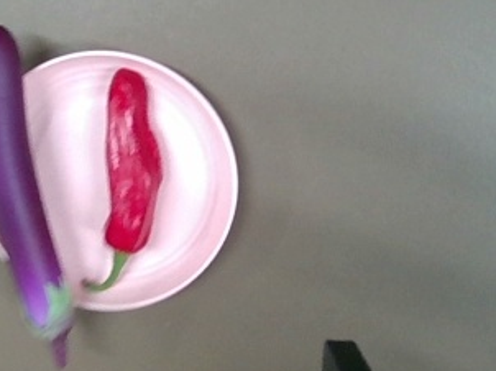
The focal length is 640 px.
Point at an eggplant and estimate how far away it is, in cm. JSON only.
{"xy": [0, 150], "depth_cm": 43.2}
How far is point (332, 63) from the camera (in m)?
0.467
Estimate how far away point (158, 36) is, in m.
0.475
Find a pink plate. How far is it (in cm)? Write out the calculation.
Location: (66, 89)
Endpoints: (107, 51), (168, 295)
Apparent size = √((168 - 107)² + (295 - 51)²) = 252 px
Real size ≈ 19.1 cm
Distance from the camera = focal length × real size / apparent size = 640 × 19.1 / 252 = 48.5 cm
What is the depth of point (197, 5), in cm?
46.8
